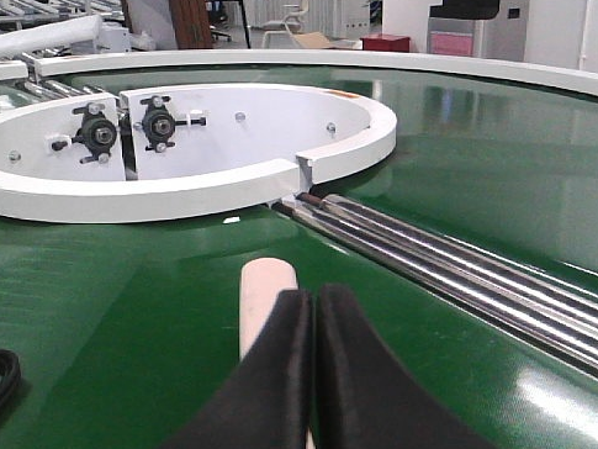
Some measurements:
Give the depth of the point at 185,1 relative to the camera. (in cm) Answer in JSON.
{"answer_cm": 201.8}

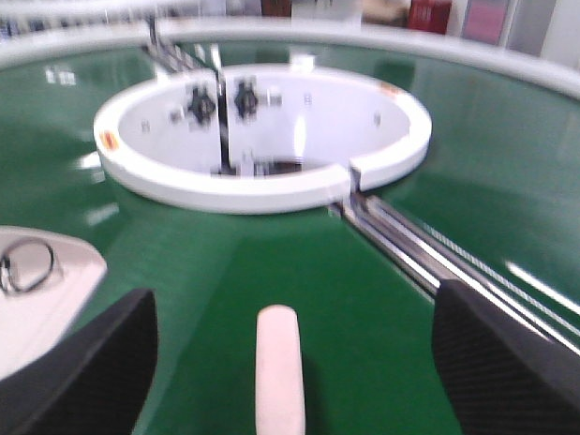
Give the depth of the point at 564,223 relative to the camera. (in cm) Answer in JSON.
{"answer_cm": 69.6}

